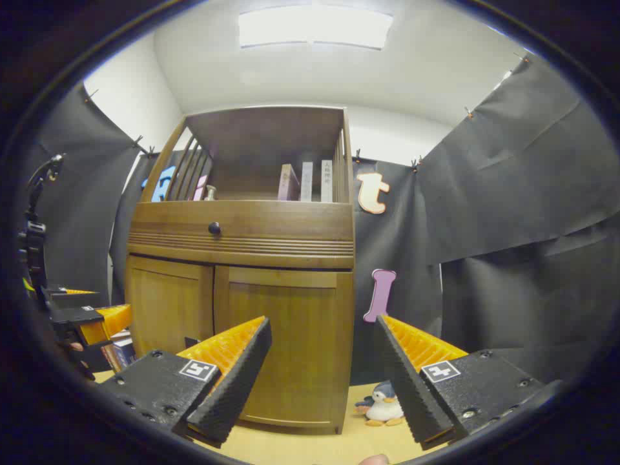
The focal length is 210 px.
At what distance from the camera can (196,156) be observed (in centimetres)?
74.4

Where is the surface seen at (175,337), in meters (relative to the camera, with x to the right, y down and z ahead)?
(-0.305, 0.259, 0.333)

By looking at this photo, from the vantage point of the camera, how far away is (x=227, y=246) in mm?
383

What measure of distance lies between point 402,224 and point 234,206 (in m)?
0.871

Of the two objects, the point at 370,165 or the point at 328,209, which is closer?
the point at 328,209

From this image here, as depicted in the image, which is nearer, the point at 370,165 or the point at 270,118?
the point at 270,118

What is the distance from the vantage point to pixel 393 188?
1.072 meters

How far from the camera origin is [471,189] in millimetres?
641

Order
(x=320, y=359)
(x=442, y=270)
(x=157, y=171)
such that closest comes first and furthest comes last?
(x=320, y=359) < (x=157, y=171) < (x=442, y=270)

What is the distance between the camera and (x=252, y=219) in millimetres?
403

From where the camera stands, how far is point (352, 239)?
392 millimetres

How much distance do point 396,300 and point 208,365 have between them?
97.4cm

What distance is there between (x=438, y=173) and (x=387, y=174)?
1.010 ft

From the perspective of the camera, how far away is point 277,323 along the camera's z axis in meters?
0.348

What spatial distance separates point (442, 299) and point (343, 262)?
2.622 ft

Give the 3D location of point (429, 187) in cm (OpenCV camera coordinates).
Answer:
(66.1, -29.0, 98.9)

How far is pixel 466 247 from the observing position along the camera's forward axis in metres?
0.637

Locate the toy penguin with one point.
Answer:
[383,404]
